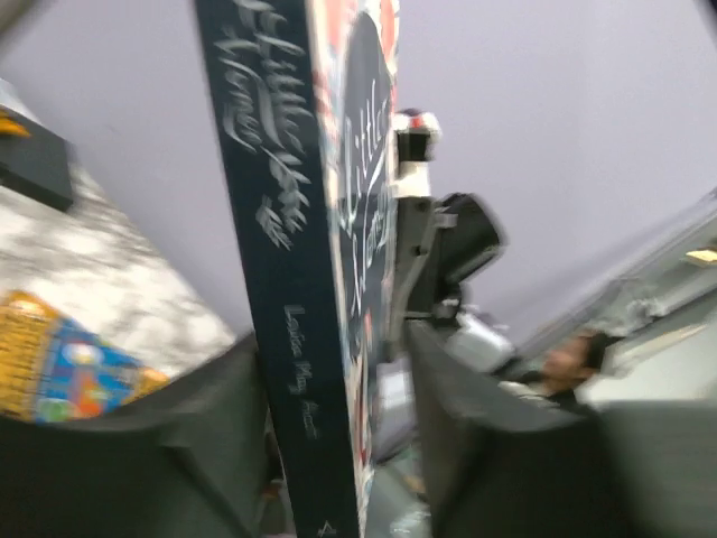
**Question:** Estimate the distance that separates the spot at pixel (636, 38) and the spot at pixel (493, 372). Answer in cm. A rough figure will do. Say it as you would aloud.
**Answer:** Fifty-seven centimetres.

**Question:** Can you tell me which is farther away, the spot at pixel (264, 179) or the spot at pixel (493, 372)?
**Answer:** The spot at pixel (493, 372).

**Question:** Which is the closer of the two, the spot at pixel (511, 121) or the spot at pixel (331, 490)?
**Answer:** The spot at pixel (331, 490).

